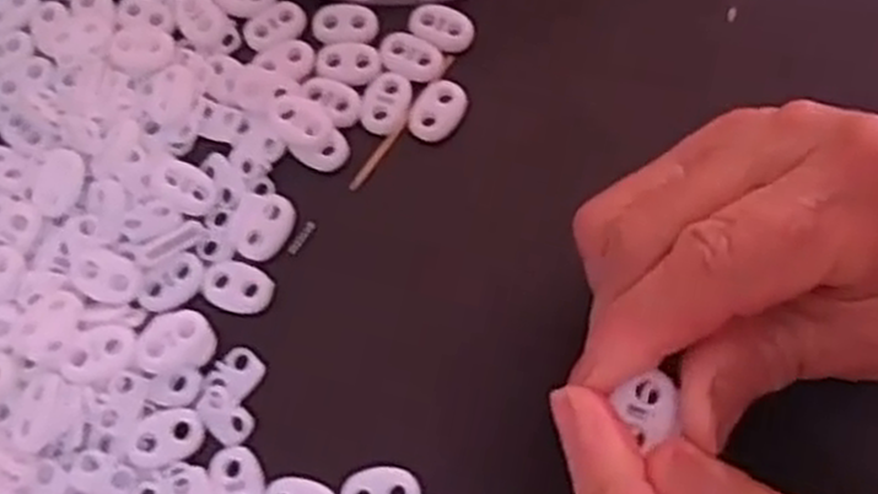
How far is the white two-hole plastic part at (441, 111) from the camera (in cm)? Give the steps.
Edges: (455, 83), (419, 140)
Real size ≈ 2.3 cm
Size in pixels = √((455 − 419)² + (140 − 83)²) = 67 px
Focal length ≈ 960 px
Depth = focal length × real size ÷ size in pixels = 960 × 2.3 ÷ 67 = 33.0 cm
